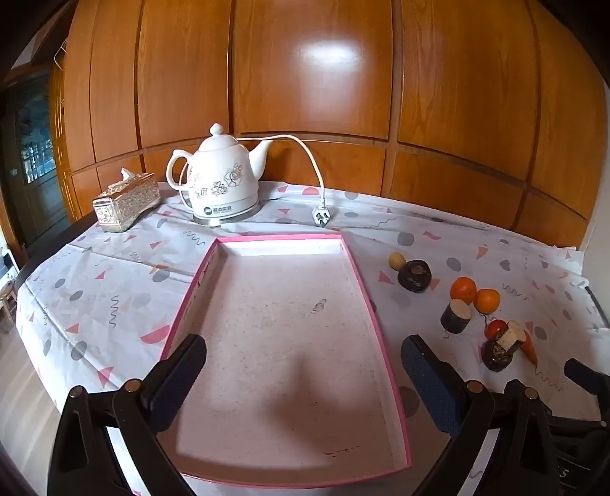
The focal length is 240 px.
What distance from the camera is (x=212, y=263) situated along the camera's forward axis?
30.7 centimetres

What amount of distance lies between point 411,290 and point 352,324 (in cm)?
10.9

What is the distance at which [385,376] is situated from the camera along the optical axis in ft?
0.540

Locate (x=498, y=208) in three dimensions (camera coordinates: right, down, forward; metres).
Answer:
(0.495, -0.145, 0.425)

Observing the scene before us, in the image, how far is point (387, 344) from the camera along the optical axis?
0.218 meters

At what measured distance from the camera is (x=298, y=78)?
0.394m

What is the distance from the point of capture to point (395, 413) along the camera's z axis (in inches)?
5.37

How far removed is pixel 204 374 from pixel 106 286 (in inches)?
10.08

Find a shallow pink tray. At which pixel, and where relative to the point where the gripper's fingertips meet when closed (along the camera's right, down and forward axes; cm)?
(374, 323), offset (6.7, 1.9, 7.3)

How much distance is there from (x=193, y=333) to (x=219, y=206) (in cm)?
27.5

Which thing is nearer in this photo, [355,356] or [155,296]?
[355,356]

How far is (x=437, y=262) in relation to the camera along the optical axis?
1.145 ft

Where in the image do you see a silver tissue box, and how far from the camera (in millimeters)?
(126, 205), 433 millimeters

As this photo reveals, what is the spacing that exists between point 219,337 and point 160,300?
0.112 m

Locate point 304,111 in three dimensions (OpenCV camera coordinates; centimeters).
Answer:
(0.5, -34.3, 44.1)

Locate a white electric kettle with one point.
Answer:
(220, 178)

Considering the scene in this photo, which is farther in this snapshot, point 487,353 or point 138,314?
point 138,314

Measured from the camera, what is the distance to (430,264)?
0.342m

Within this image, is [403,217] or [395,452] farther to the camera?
[403,217]

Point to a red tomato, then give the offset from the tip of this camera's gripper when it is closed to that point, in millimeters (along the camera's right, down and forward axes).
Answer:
[495, 329], offset (237, 43, 76)

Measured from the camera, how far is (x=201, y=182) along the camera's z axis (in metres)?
0.391
